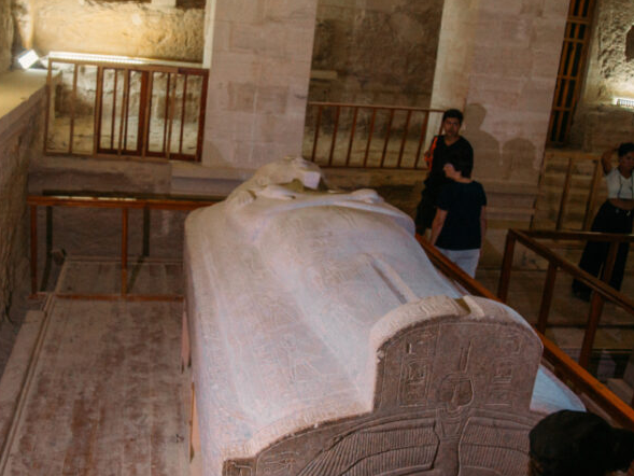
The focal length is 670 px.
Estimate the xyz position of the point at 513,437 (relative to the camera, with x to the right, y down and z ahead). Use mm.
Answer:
(672, 685, 2430)

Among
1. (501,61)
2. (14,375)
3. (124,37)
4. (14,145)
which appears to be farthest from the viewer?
(124,37)

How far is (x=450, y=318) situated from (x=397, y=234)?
3.65 feet

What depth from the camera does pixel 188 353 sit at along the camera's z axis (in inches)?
158

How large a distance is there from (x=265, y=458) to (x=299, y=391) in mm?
249

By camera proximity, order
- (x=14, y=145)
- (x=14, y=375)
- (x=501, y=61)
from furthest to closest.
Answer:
(x=501, y=61) → (x=14, y=145) → (x=14, y=375)

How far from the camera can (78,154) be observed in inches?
230

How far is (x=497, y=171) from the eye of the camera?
22.7 feet

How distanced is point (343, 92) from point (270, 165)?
562cm

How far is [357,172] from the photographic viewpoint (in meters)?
6.72

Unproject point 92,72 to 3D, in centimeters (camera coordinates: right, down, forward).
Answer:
(-289, -212, 826)

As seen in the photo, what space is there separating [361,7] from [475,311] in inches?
306

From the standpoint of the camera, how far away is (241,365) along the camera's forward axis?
248 centimetres

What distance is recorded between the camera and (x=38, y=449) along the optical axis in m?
3.26

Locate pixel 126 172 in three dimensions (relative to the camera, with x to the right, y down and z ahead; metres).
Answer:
(-1.74, -0.59, 5.94)

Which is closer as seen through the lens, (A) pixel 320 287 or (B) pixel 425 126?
(A) pixel 320 287

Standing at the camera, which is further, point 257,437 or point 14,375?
point 14,375

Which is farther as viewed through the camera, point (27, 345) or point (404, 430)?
point (27, 345)

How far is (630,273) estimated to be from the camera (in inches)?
277

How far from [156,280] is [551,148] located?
7.16 metres

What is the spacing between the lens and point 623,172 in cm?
560

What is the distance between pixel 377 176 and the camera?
6.79 meters

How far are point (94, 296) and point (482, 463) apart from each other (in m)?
3.35
